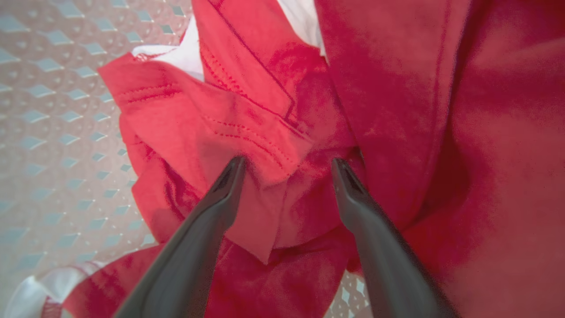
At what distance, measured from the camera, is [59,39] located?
2.99 inches

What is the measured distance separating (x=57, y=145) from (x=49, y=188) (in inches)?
0.78

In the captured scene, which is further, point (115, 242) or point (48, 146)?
point (115, 242)

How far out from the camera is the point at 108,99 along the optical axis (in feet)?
0.35

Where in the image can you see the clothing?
[397,88]

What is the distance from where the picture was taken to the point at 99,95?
4.02 inches

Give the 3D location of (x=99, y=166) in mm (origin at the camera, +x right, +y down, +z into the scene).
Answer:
(-100, 8, 114)

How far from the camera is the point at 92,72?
93 mm

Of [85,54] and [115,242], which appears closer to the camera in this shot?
[85,54]

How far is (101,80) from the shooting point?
0.10 m

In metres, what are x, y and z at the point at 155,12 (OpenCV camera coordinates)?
(-0.059, -0.065, 0.097)

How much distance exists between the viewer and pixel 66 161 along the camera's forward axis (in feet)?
0.32

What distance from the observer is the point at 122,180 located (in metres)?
0.12

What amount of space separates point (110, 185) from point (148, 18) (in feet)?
0.30

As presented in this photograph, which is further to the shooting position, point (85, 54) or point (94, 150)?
point (94, 150)

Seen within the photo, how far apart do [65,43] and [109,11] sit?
0.02m

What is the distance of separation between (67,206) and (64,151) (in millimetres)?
27

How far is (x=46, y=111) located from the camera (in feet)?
0.28
